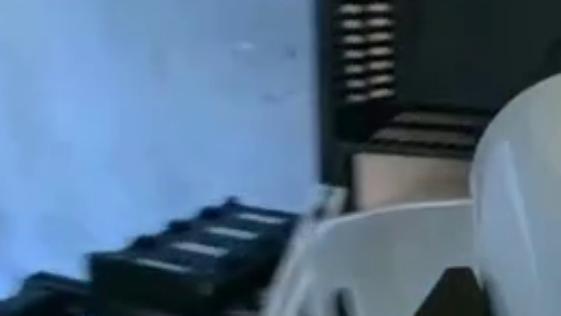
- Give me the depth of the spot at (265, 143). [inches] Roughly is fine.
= 62
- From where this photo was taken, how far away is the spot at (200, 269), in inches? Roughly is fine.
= 23
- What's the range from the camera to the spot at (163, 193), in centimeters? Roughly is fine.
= 175
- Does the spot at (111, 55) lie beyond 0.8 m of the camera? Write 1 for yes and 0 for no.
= 1
